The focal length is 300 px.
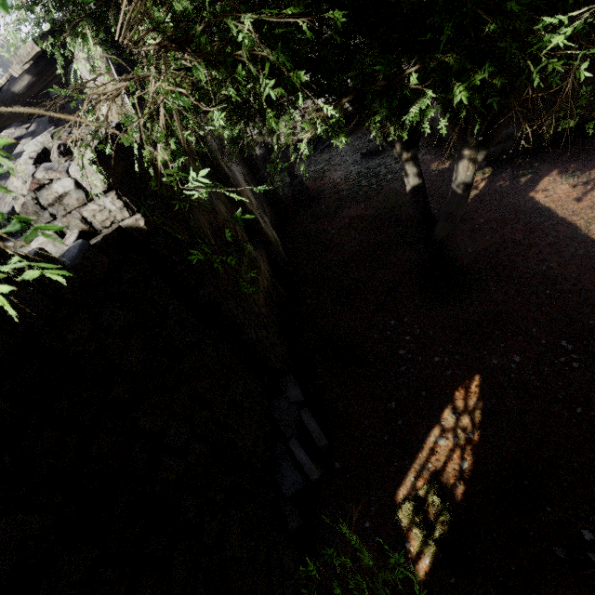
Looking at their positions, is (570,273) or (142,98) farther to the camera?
(570,273)

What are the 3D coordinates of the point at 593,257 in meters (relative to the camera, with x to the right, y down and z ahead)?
(6.75, -0.90, 6.78)

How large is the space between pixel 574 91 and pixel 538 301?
7.37 metres

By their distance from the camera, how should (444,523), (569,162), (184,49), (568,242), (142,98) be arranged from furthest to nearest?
1. (569,162)
2. (568,242)
3. (142,98)
4. (444,523)
5. (184,49)

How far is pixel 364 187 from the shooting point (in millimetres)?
13336

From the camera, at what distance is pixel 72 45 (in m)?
3.87

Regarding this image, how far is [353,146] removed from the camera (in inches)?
675

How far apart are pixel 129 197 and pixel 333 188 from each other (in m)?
12.3

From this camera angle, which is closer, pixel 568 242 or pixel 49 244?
pixel 49 244

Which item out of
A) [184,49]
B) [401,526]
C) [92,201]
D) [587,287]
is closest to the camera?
[184,49]

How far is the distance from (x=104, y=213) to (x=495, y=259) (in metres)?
8.74

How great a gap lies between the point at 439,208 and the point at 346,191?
4889mm

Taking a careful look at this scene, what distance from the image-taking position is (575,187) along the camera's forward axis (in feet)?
27.3

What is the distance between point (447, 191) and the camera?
10.6 metres

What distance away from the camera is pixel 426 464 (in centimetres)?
557

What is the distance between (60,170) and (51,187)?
24 cm

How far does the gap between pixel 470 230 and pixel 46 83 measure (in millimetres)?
11814

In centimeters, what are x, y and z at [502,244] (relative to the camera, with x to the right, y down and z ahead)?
(554, -144, 804)

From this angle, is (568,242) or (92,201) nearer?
(92,201)

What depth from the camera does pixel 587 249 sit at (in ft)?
22.9

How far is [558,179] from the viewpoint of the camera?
346 inches

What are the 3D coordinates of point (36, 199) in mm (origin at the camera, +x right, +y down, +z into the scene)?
(-3145, -1183, 3588)

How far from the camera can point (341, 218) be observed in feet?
41.2
